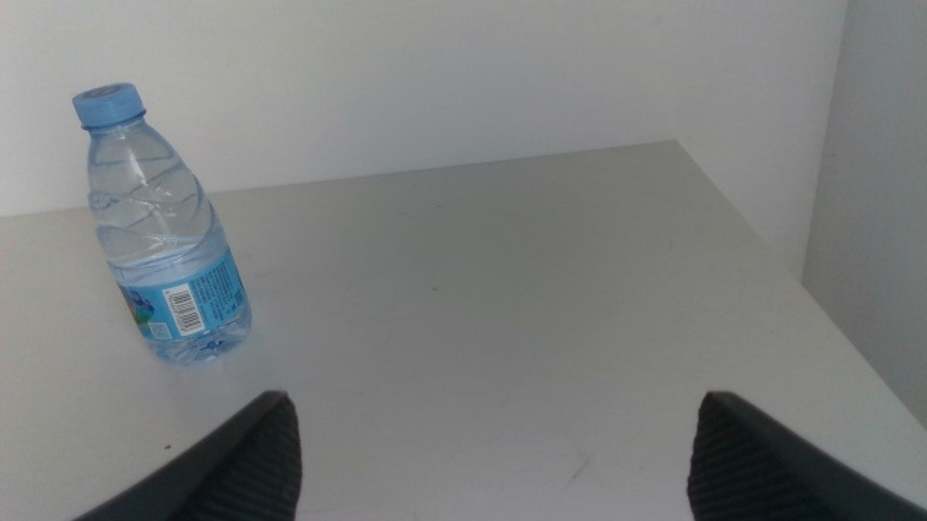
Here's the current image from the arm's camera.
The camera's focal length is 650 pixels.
Operator: How long is it, the bottle? In cm, please. Number only.
Robot: 16
Operator: Depth of the blue cap from the viewer? In cm, please. Number only.
Robot: 33
Operator: Tell me the distance between the camera and the bottle. In cm, please. Number only.
Robot: 36
